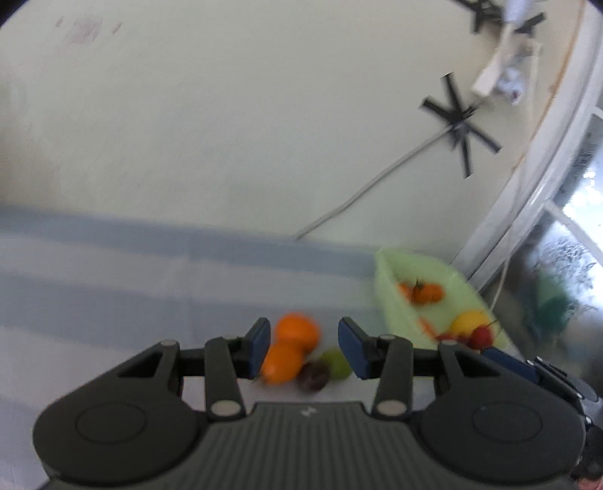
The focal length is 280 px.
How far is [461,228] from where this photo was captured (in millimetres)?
530

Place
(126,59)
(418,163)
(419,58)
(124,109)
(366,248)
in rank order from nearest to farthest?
(126,59)
(124,109)
(419,58)
(418,163)
(366,248)

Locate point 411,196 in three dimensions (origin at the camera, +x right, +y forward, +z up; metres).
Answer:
(0.163, 0.420, 0.102)

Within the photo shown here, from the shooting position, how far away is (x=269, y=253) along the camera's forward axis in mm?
341

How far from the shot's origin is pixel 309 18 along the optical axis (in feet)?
0.672

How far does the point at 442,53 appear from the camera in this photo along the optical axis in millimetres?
262

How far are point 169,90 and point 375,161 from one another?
269 mm

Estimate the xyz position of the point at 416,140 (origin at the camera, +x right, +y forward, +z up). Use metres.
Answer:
(0.151, 0.349, 0.168)

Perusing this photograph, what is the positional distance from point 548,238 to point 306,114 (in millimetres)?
548

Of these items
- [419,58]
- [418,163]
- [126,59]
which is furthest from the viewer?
[418,163]

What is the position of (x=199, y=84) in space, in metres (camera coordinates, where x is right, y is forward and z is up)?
(-0.108, 0.222, 0.172)

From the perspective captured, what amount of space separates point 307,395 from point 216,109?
0.912 ft

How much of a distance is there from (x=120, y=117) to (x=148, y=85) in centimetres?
4.3

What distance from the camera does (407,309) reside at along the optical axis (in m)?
0.257

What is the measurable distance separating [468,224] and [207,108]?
1.751 feet

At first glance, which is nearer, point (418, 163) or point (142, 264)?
point (142, 264)

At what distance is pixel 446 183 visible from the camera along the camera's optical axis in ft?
1.403

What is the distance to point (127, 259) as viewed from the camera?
234 millimetres

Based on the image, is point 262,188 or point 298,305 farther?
point 262,188

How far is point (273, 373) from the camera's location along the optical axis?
186mm

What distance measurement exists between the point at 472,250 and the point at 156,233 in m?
0.608

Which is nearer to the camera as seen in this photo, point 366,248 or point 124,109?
point 124,109

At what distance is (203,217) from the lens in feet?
1.073
